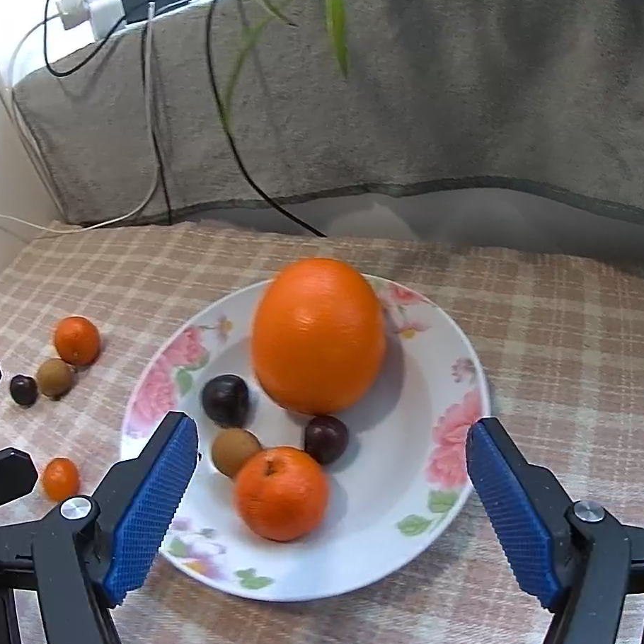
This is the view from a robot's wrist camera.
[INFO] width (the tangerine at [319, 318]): 6.2 cm
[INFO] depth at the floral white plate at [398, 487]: 17.4 cm
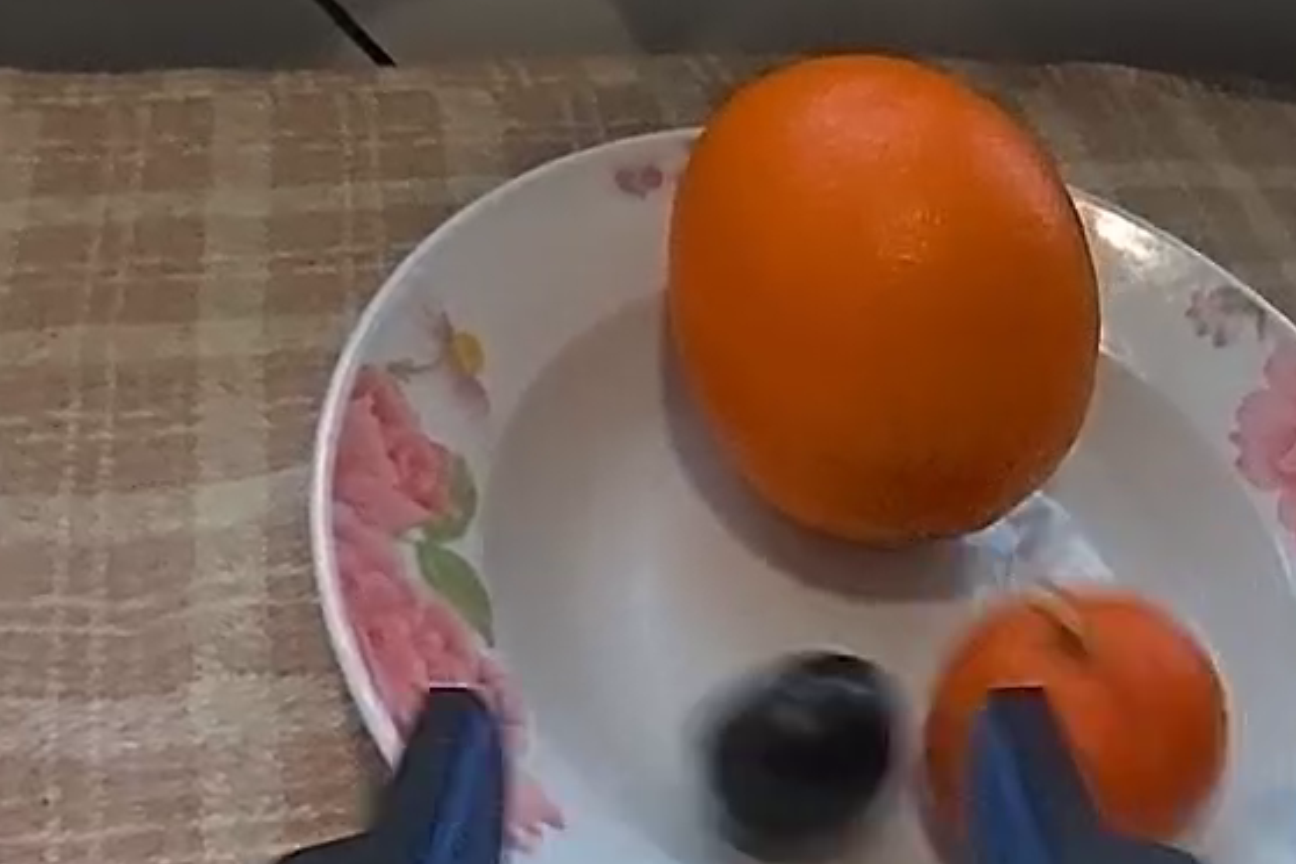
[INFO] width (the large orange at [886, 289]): 6.4 cm
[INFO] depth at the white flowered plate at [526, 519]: 20.7 cm
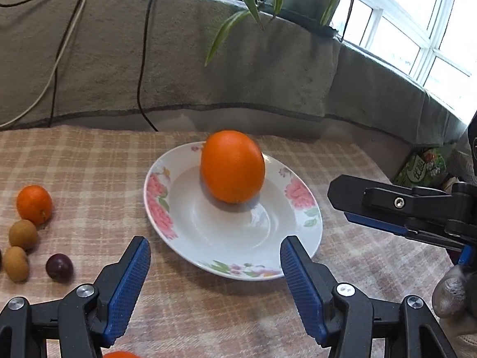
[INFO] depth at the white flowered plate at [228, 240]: 23.3 cm
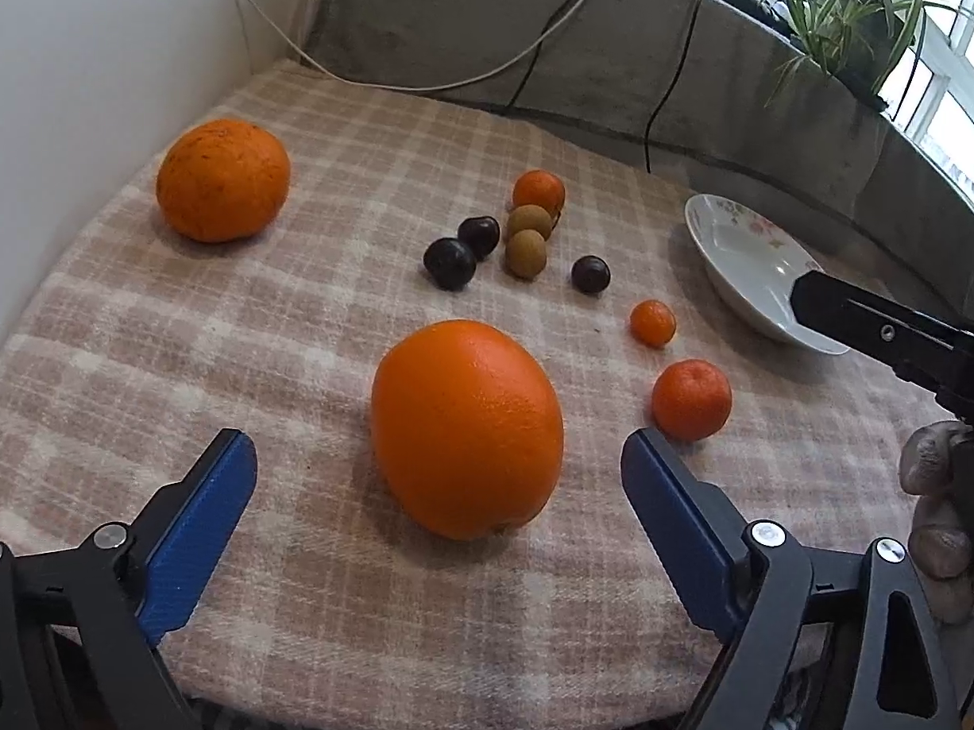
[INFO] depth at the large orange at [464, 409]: 13.6 cm
